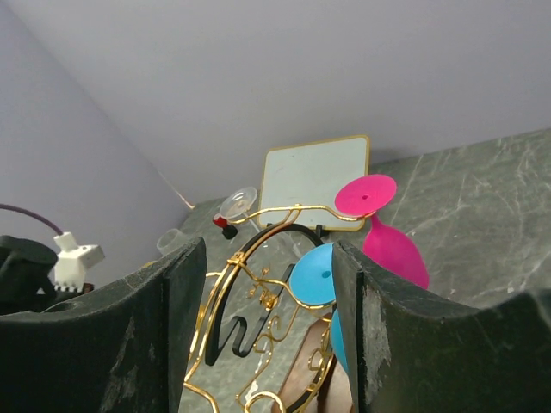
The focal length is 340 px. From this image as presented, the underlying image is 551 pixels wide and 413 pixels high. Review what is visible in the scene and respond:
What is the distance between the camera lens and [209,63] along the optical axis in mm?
799

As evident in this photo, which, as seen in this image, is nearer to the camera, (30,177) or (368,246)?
(368,246)

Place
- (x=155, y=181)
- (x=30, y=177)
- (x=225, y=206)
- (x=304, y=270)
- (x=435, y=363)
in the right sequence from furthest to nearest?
(x=155, y=181), (x=30, y=177), (x=225, y=206), (x=304, y=270), (x=435, y=363)

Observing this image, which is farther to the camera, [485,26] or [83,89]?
[83,89]

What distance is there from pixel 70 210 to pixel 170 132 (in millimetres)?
342

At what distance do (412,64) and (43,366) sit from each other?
29.72 inches

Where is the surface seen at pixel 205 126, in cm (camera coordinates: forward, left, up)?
(94.9, 21.5, 21.7)

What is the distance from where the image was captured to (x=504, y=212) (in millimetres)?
595

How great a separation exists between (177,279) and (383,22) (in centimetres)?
68.0

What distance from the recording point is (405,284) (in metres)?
0.092

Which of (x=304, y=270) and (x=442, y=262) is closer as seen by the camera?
(x=304, y=270)

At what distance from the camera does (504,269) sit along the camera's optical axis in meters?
0.521

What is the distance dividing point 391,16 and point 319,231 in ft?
1.449

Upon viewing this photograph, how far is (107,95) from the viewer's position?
0.962m

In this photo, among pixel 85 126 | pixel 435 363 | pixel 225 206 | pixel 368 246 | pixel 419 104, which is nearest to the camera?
pixel 435 363

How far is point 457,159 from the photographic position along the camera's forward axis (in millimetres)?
746

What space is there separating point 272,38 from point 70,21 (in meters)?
0.520

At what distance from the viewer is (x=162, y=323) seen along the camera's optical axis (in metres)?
0.098

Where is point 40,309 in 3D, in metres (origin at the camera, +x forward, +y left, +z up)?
(0.455, 0.329, -0.143)

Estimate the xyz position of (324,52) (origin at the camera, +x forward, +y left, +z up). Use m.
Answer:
(0.707, -0.088, 0.317)

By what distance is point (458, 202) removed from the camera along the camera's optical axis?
658mm

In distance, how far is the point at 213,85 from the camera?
0.843 meters

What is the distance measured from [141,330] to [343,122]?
78.7 centimetres
